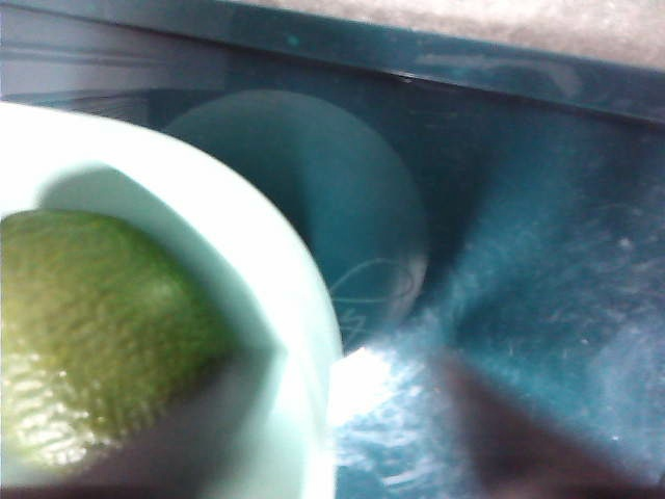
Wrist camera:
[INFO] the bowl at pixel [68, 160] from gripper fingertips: 3.3 in
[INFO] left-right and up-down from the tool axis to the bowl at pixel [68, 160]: left 2.6 in, up 2.0 in
